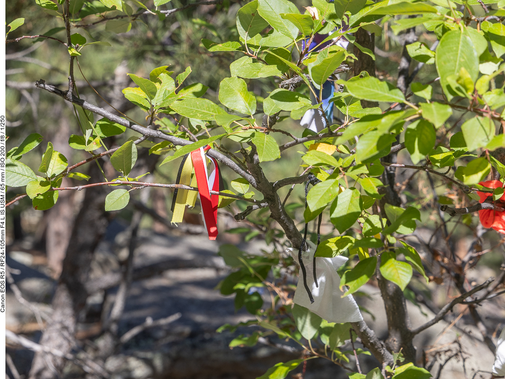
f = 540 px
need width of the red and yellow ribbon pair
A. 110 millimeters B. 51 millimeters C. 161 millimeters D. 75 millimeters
D

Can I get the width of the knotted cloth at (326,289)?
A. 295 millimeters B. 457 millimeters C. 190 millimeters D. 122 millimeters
D

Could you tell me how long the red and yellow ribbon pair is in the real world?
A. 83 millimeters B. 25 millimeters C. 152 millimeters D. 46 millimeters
C

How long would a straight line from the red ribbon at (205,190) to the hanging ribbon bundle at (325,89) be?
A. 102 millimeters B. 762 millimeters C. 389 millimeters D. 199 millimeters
C

